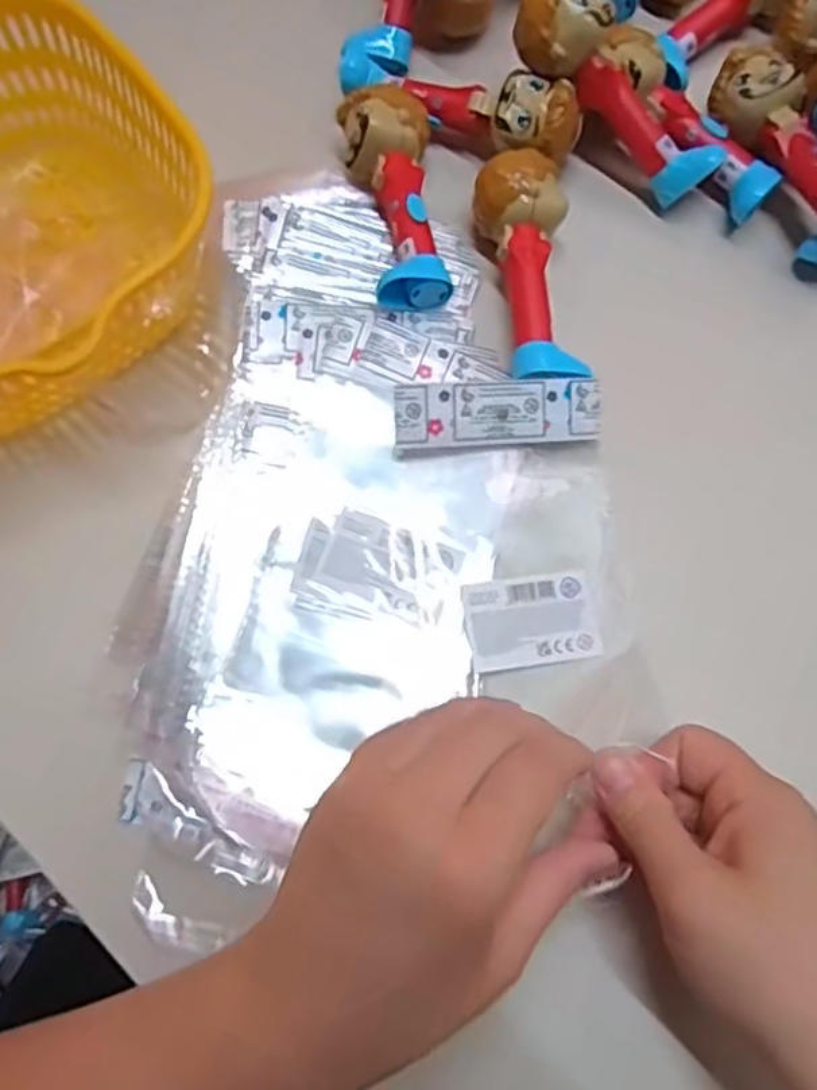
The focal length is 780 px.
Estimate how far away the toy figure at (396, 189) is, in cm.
39.4
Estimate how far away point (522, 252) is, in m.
0.360
